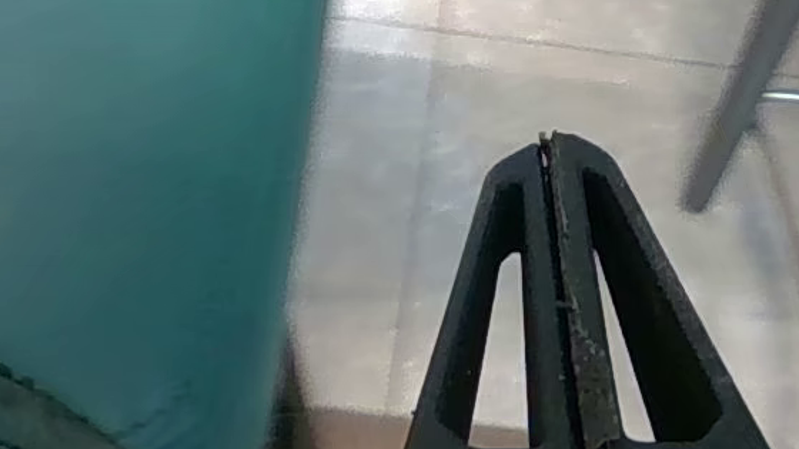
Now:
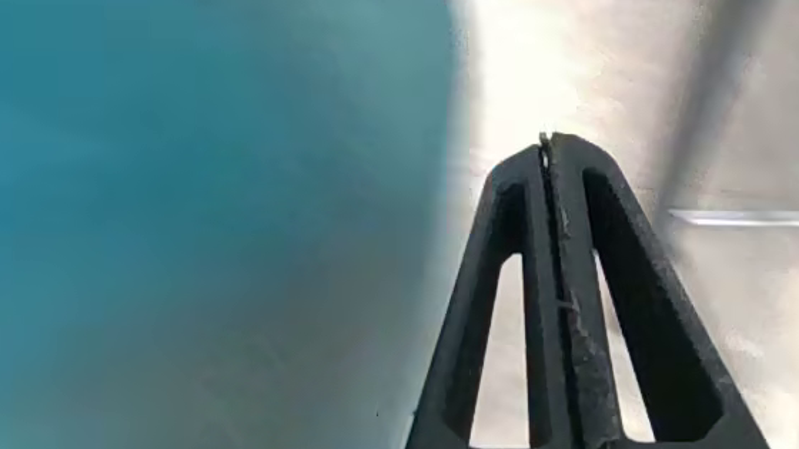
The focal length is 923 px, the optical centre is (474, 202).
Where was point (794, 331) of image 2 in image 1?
out of view
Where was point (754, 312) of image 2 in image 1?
out of view
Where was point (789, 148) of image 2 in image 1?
out of view
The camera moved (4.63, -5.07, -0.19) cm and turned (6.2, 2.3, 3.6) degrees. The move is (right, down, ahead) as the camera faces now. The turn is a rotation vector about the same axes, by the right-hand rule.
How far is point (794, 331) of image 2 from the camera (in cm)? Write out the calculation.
Same point in image 1: out of view, so can't triangulate
Estimated depth ≈ 120.1 cm
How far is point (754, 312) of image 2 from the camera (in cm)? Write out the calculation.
Same point in image 1: out of view, so can't triangulate
Estimated depth ≈ 122.2 cm
